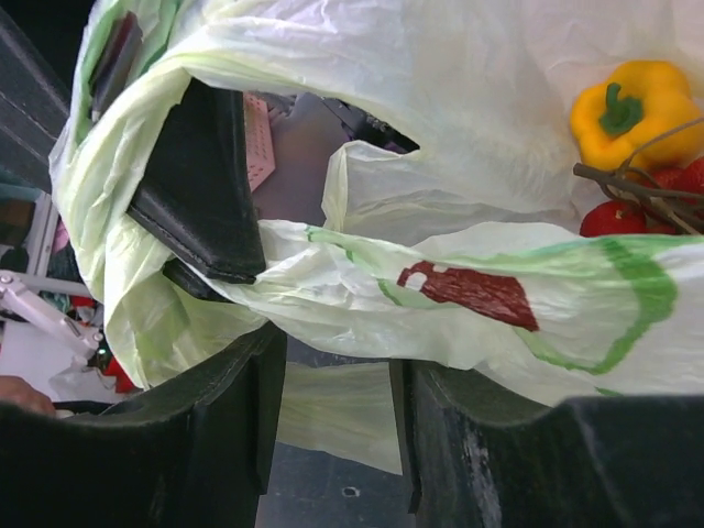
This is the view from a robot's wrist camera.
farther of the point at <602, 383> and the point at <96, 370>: The point at <96, 370>.
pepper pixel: <631, 109>
